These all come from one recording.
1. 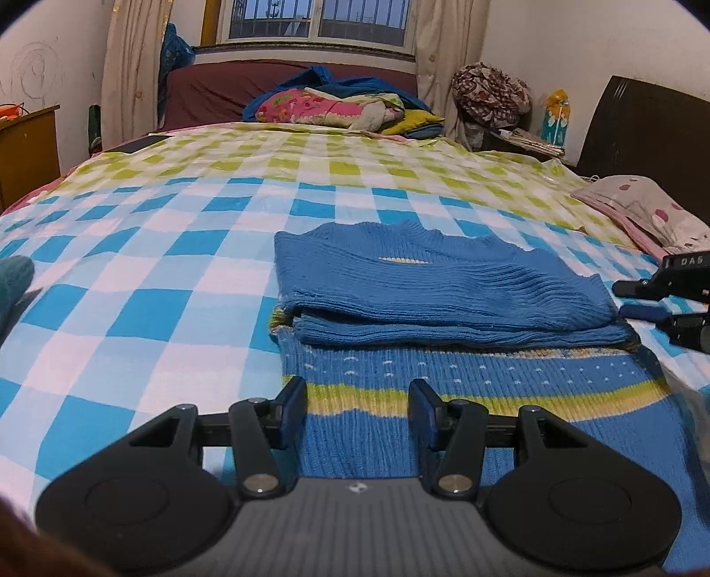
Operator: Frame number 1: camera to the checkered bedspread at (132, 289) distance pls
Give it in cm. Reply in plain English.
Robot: The checkered bedspread at (132, 289) sits about 22.6cm away.
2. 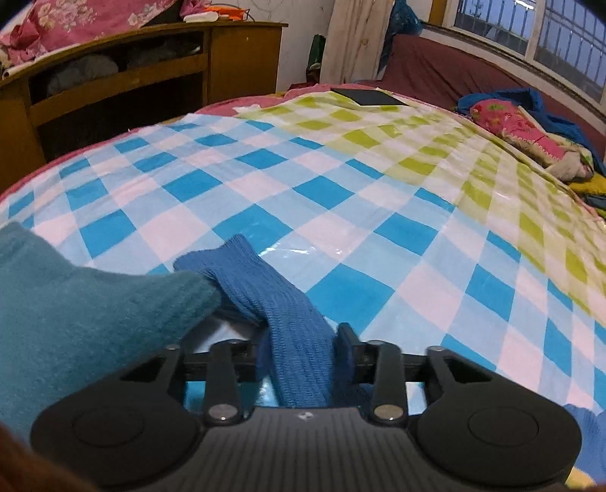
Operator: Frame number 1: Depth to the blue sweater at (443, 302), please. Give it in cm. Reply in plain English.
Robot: Estimated at 23.4cm.
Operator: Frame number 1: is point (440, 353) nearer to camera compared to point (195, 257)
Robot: yep
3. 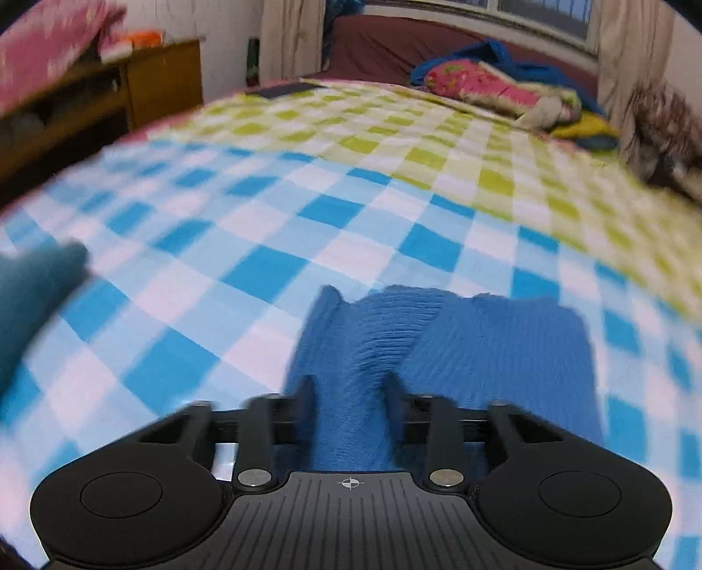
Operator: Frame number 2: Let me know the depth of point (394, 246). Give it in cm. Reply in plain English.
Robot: Depth: 26.5cm.
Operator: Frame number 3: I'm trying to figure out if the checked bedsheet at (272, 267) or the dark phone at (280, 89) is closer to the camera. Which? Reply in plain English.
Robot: The nearer one is the checked bedsheet.
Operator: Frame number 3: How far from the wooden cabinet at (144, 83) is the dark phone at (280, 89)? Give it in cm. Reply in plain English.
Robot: About 53.3cm, straight-line.
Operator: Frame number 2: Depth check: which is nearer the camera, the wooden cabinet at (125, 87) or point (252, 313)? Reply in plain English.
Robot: Point (252, 313), I think.
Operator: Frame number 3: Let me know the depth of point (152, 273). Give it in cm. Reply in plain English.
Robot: It's 25.4cm away.
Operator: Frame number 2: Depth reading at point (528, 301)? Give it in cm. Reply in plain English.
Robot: Roughly 23.9cm from the viewpoint.
